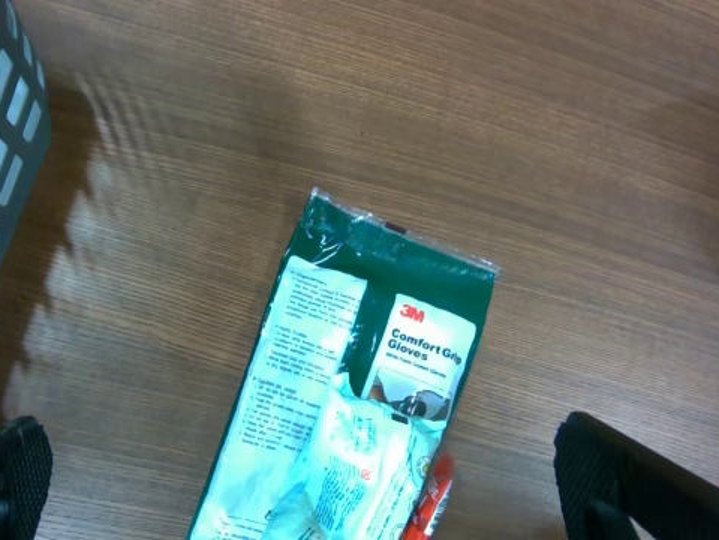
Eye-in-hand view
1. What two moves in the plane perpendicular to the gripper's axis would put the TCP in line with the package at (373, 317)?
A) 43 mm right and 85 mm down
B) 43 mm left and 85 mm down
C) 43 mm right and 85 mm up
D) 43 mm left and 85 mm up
A)
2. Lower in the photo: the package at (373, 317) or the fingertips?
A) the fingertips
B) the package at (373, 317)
A)
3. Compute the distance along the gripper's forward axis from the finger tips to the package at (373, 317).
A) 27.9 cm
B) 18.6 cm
B)
